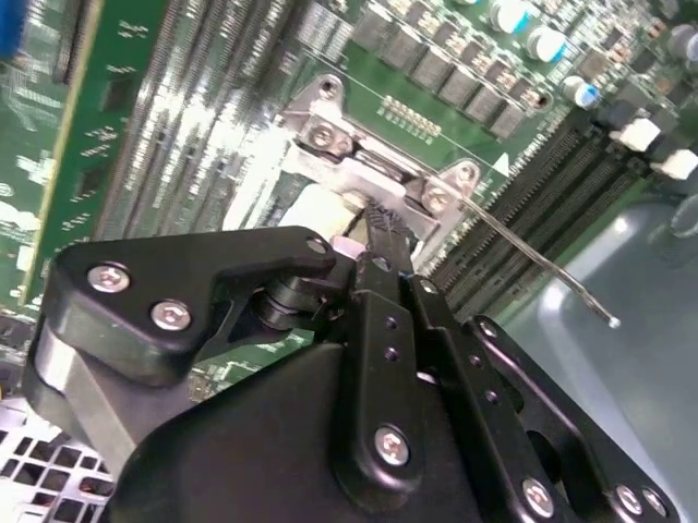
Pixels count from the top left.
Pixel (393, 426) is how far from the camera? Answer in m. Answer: 0.065 m
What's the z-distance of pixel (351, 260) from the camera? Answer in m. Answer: 0.125 m
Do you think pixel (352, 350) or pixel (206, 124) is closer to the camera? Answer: Pixel (352, 350)
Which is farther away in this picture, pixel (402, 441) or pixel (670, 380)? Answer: Pixel (670, 380)
